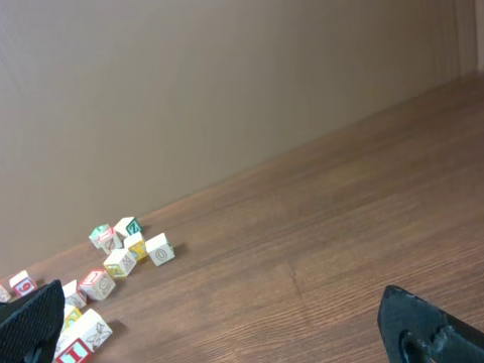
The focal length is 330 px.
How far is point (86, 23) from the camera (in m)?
0.516
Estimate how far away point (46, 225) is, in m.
0.641
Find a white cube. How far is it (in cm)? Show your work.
Location: (158, 246)
Edges: (153, 238), (166, 261)
Size in the image = √((166 - 153)² + (261 - 238)²) = 26 px
True size ≈ 3.7 cm
Depth = focal length · true size / size in the image = 330 · 3.7 / 26 = 47.0 cm
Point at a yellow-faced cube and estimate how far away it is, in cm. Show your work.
Location: (134, 242)
Edges: (130, 235), (142, 257)
Size in the image = √((142 - 130)² + (257 - 235)²) = 25 px
True size ≈ 4.0 cm
Depth = focal length · true size / size in the image = 330 · 4.0 / 25 = 52.8 cm
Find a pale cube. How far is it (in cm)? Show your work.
Location: (98, 283)
Edges: (88, 274), (108, 294)
Size in the image = √((108 - 88)² + (294 - 274)²) = 28 px
True size ≈ 4.0 cm
Depth = focal length · true size / size in the image = 330 · 4.0 / 28 = 47.1 cm
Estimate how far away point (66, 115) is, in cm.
56.7
